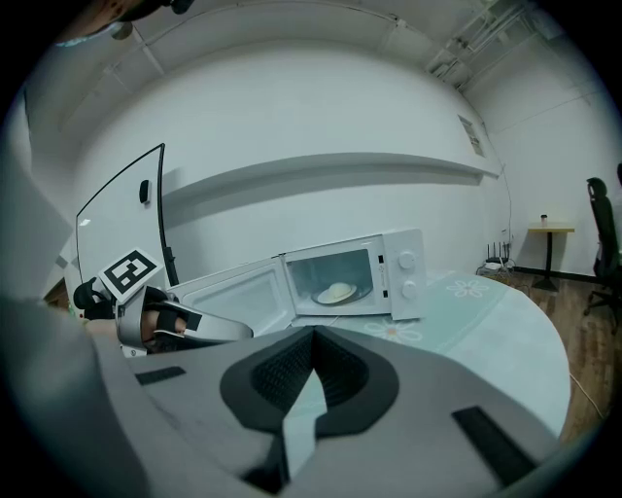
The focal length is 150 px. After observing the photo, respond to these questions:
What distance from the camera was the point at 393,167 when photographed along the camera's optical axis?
98.4cm

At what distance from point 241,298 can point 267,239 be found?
52.2 centimetres

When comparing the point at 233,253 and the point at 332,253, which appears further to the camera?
the point at 233,253

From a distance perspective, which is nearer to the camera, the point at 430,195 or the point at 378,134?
the point at 378,134

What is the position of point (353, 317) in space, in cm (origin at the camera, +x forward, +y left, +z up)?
(46.2, -13.9, -22.7)

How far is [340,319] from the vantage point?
46.9 cm

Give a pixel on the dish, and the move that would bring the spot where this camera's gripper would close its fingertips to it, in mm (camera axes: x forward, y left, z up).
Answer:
(337, 293), offset (409, -99, -102)

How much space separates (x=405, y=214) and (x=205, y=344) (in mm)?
1266

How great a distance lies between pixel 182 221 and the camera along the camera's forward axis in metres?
0.761

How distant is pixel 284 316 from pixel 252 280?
0.178 meters

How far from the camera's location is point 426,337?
0.907 ft

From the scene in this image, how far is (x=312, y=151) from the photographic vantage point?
28.45 inches

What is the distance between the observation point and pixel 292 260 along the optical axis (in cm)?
50.3

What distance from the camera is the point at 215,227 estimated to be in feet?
2.618

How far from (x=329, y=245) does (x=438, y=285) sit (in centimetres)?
50.0

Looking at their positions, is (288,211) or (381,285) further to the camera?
(288,211)

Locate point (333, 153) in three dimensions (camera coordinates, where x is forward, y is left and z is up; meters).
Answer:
(0.741, -0.123, 0.554)

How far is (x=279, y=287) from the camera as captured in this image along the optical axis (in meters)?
0.486
